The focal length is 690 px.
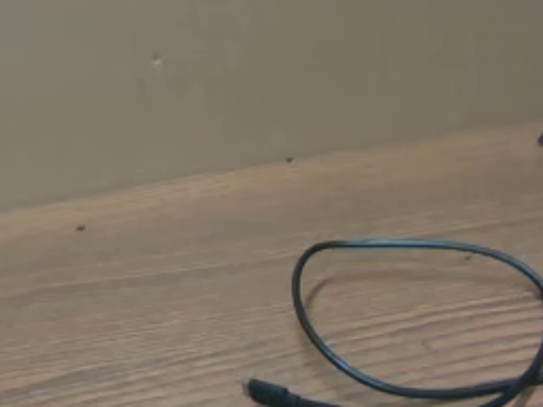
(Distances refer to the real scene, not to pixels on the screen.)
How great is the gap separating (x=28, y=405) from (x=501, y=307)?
27.5 cm

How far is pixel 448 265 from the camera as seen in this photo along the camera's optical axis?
465mm

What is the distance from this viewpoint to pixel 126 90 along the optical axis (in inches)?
23.37

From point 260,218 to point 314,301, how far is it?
0.405 ft

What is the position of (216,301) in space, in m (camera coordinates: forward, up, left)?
(0.450, -0.064, 0.037)

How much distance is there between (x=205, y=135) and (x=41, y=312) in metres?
0.235

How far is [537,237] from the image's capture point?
19.06 inches

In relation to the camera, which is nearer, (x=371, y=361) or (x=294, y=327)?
(x=371, y=361)

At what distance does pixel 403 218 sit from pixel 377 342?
14.5cm

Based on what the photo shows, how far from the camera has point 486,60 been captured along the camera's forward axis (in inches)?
25.09

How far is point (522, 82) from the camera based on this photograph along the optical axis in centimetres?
65.2

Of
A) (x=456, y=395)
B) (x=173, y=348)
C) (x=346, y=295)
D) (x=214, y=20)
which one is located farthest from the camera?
(x=214, y=20)

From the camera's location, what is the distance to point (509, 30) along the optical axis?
0.630 metres

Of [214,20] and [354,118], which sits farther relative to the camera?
[354,118]

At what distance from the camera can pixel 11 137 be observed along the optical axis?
59.3 cm

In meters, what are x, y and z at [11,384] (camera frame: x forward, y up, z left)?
(0.391, -0.108, 0.154)

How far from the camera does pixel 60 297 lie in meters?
0.473

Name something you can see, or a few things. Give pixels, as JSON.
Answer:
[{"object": "looped cable", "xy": [271, 397]}]
